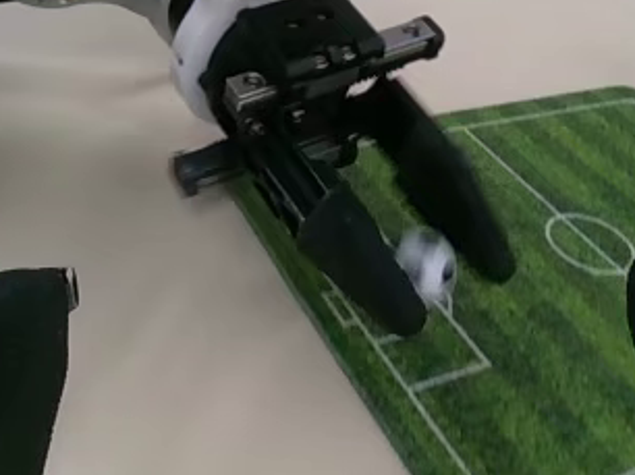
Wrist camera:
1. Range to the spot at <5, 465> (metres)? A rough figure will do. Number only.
0.08
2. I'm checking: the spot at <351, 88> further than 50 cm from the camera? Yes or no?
no
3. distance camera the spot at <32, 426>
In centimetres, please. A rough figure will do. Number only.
9
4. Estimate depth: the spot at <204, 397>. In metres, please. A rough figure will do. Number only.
0.24
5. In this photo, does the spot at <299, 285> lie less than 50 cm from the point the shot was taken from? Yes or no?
yes
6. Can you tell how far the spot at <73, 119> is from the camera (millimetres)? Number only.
352
